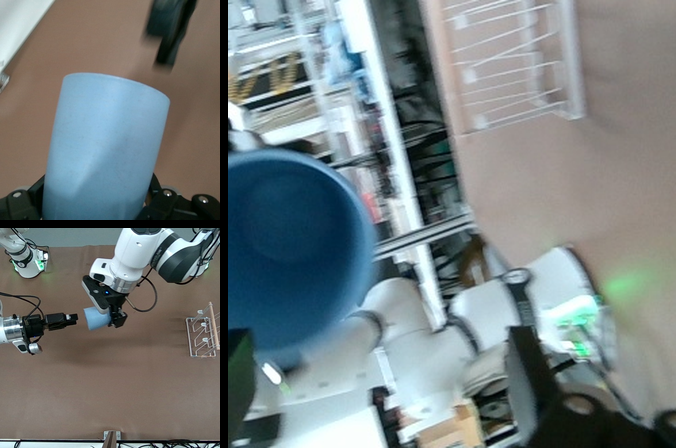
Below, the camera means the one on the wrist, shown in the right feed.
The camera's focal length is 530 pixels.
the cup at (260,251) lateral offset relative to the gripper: left: 5.2 centimeters
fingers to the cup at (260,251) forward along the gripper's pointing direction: 5.6 centimeters
